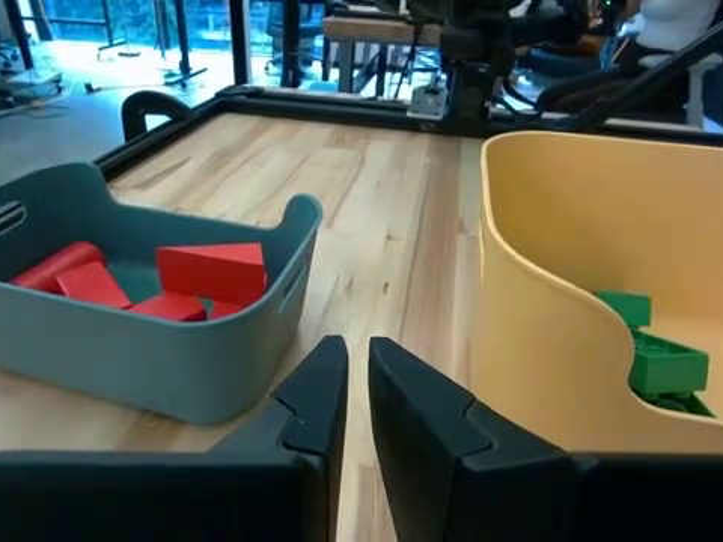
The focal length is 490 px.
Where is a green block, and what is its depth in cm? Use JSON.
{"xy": [669, 368], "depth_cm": 23.7}
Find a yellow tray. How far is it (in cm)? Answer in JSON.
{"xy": [657, 219], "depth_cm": 30.7}
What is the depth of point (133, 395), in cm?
27.4
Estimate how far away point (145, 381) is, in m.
0.260
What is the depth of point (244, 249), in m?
0.327
